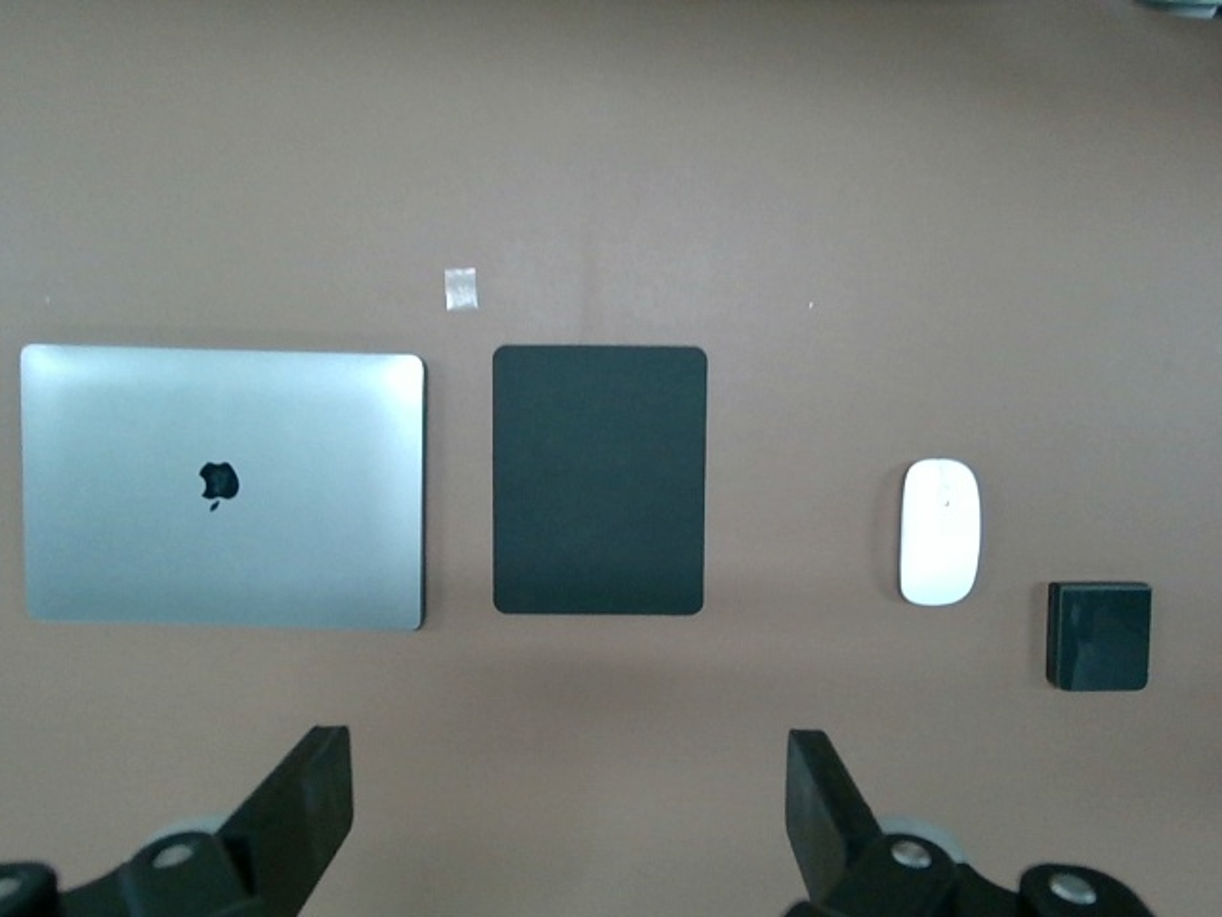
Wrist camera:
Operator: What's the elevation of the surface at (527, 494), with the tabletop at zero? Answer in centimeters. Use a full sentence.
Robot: Relative to the tabletop, the height of the surface at (527, 494) is 0.0 cm.
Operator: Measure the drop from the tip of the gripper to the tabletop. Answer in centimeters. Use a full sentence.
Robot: To bring its tips level with the tabletop, the hand must descend 40.8 cm.
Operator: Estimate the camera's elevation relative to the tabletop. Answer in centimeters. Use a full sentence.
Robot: The camera is 56.7 cm above the tabletop.
